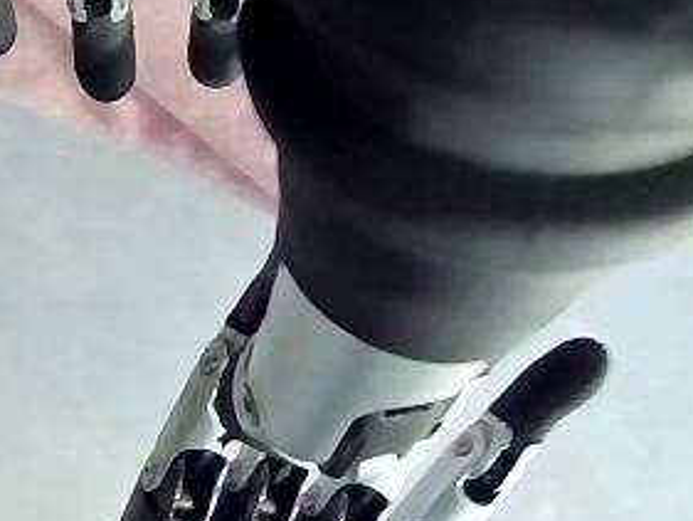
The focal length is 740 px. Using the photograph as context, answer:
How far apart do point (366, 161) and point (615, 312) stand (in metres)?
0.423

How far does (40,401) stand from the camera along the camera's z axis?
1.868ft

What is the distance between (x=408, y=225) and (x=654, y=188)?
0.086ft

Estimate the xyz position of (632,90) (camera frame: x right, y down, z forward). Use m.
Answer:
(0.026, -0.016, 0.075)

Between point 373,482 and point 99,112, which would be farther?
point 99,112

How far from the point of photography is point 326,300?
0.405 ft

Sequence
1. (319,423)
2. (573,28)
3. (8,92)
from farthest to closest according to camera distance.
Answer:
1. (8,92)
2. (319,423)
3. (573,28)

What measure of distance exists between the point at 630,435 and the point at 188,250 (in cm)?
31.2

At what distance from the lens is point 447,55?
7.3cm

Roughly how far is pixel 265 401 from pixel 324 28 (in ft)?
0.350

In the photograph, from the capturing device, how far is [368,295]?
115 mm

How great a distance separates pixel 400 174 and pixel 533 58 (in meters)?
0.021

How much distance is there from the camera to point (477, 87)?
0.250ft

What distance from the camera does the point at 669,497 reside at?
58.5 centimetres

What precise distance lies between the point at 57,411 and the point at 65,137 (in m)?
0.260

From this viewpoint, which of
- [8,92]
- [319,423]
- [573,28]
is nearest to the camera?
[573,28]

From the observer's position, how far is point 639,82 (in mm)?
74

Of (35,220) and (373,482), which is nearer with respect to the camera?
(373,482)

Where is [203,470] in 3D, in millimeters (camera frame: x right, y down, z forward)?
(-34, 50, 181)

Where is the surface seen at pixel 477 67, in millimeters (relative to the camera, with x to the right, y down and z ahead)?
(12, -18, 74)

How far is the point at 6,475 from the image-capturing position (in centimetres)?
63.8

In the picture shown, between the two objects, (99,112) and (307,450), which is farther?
(99,112)

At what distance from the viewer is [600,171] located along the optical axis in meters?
0.086
